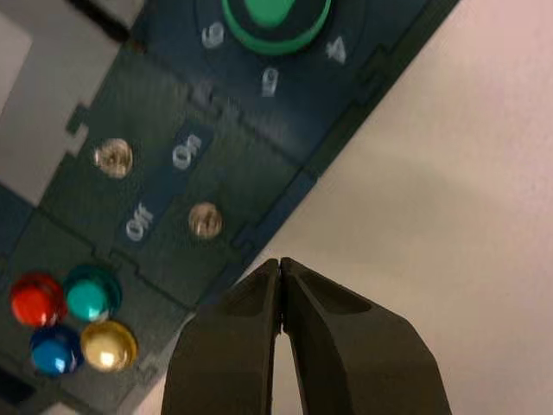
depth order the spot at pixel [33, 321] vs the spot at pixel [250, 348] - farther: spot at pixel [33, 321]
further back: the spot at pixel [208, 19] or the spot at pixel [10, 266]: spot at pixel [10, 266]
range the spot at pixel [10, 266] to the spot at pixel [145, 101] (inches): 4.9
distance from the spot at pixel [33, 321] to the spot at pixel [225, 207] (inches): 5.0
